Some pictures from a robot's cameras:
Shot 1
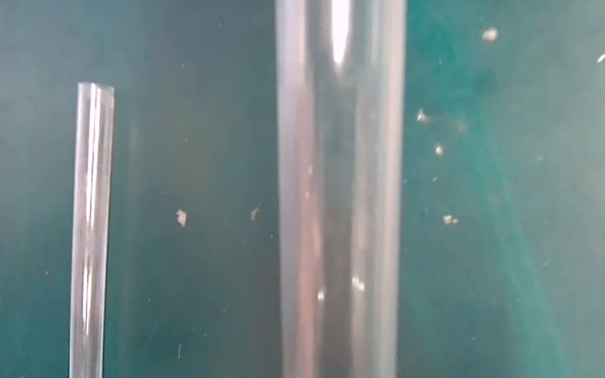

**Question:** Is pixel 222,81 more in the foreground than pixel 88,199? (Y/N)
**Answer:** Y.

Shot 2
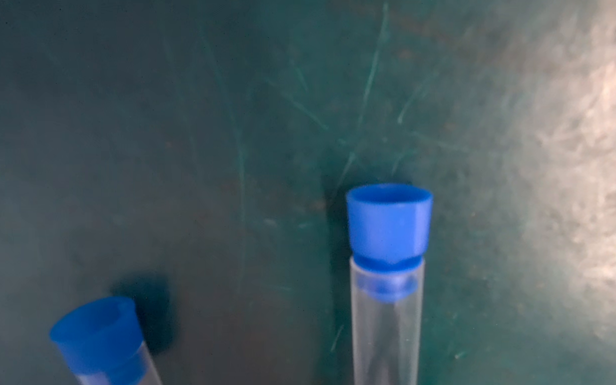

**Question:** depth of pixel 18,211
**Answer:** 9.5 cm.

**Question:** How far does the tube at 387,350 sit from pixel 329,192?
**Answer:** 3.5 cm.

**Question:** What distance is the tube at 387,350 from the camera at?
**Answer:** 6.9 cm.

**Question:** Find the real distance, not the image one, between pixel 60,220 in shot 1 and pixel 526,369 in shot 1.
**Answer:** 21.7 cm.

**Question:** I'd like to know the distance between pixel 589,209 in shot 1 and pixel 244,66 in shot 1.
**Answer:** 12.9 cm.

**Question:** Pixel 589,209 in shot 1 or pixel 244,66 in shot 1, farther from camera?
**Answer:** Pixel 244,66 in shot 1.

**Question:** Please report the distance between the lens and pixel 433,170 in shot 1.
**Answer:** 15.1 cm.

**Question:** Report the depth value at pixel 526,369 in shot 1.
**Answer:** 13.9 cm.

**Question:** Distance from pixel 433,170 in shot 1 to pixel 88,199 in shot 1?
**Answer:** 16.5 cm.

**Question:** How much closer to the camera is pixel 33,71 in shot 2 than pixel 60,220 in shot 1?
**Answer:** 16.3 cm.

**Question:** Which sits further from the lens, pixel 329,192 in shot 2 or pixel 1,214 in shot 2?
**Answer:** Pixel 1,214 in shot 2.

